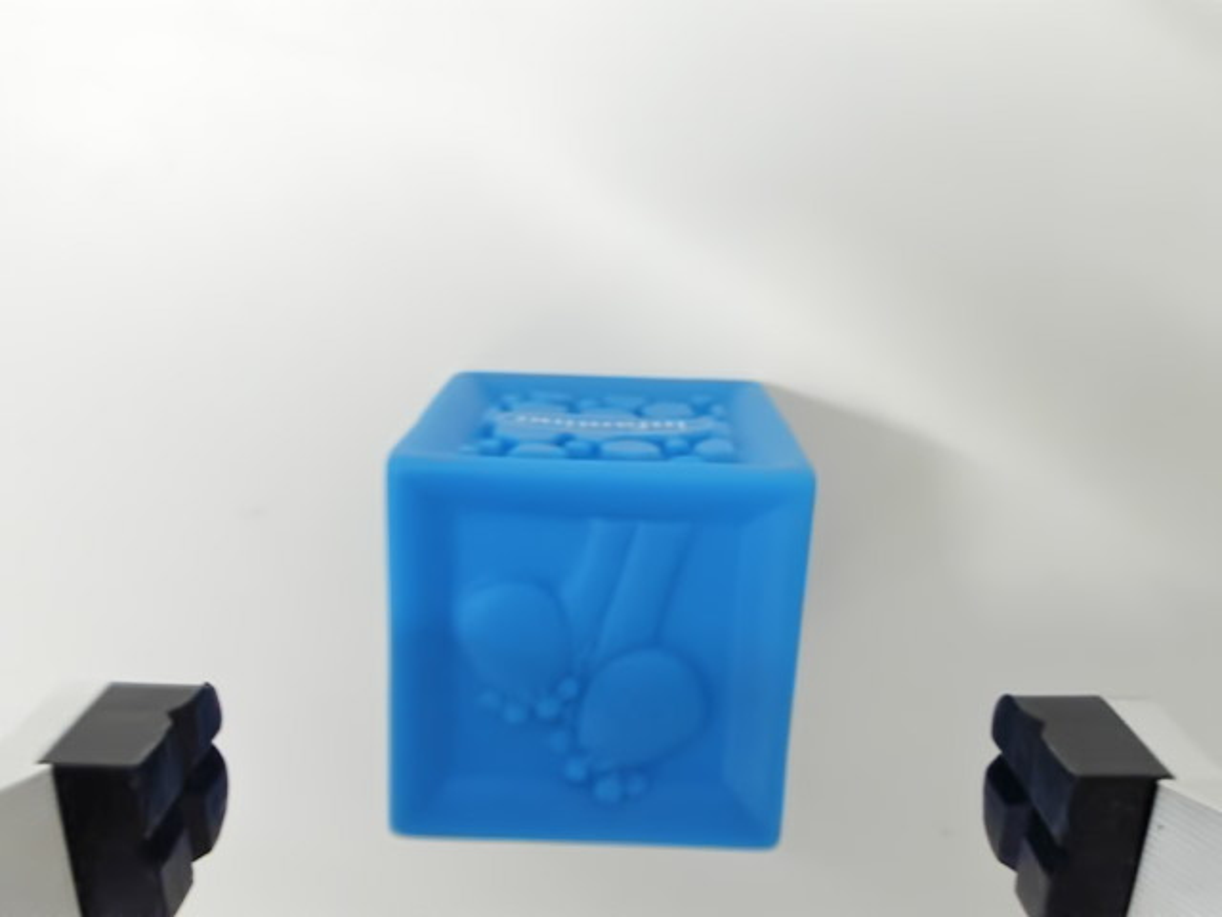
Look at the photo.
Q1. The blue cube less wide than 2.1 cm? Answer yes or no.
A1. No

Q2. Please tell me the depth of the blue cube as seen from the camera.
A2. Depth: 12.4 cm.

